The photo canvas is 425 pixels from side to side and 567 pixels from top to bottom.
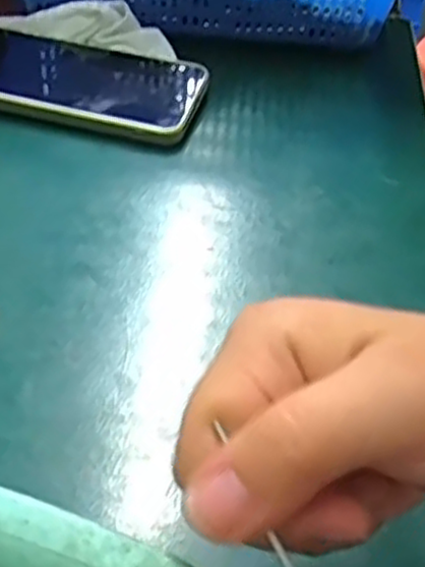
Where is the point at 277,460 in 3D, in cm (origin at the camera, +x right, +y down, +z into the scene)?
(1.3, 3.5, 15.4)

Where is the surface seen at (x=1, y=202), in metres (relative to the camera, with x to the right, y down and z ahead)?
(-0.110, -0.042, 0.394)

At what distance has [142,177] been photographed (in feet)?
1.362

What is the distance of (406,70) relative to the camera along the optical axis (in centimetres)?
52.5

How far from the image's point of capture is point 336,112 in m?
0.477

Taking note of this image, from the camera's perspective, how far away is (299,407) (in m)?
0.158

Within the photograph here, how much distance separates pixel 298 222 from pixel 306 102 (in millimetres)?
123

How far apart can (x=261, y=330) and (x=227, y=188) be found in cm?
23.9

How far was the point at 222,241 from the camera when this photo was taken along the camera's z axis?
37.8 centimetres

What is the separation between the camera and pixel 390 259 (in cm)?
38.0

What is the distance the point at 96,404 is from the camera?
30.3 cm

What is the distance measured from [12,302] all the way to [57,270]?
0.030m

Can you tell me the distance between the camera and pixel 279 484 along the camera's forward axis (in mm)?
154

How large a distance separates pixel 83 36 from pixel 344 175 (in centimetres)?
20.0

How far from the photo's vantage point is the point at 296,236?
0.388m

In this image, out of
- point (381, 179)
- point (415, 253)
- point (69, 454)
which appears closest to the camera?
point (69, 454)

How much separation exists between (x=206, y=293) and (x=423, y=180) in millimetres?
154

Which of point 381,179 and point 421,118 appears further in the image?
point 421,118

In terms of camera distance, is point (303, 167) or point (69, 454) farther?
point (303, 167)

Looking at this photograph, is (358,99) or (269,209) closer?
(269,209)

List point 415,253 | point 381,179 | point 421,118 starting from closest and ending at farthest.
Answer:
point 415,253
point 381,179
point 421,118

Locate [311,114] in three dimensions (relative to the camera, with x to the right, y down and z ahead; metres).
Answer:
(0.061, -0.104, 0.473)

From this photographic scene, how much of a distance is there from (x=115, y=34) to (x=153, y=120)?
0.098 meters
